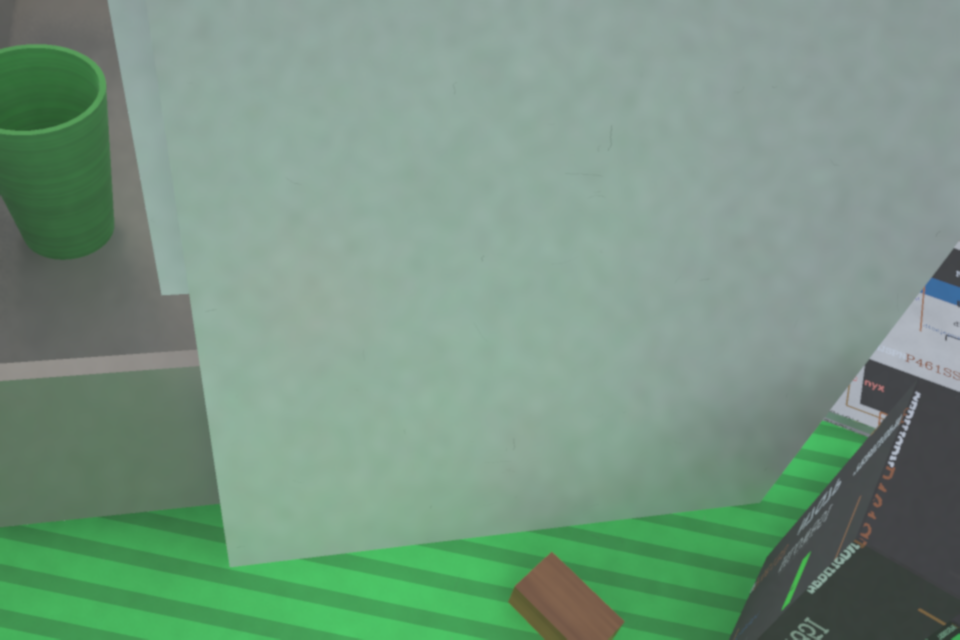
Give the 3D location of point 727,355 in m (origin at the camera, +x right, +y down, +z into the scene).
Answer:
(0.102, 0.015, 0.395)

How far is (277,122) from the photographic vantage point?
0.256 meters

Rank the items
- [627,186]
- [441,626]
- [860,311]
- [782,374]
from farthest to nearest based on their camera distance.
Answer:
[441,626], [782,374], [860,311], [627,186]

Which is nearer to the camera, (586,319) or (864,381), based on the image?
(586,319)

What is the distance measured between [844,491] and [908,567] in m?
0.073

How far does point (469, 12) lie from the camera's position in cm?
24.1

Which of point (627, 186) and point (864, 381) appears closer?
point (627, 186)

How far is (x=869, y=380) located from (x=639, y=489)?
186mm

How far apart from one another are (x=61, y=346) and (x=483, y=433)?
0.791 feet

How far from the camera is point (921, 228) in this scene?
1.152 feet

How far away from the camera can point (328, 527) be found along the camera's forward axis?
0.446 m

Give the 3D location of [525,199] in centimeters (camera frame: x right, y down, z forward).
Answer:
(1.4, -3.7, 29.8)

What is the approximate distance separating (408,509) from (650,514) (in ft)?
0.449

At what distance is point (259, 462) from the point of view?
389 mm

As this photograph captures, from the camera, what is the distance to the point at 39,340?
1.642 ft

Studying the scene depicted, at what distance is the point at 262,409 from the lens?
360mm

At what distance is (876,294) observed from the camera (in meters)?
0.380
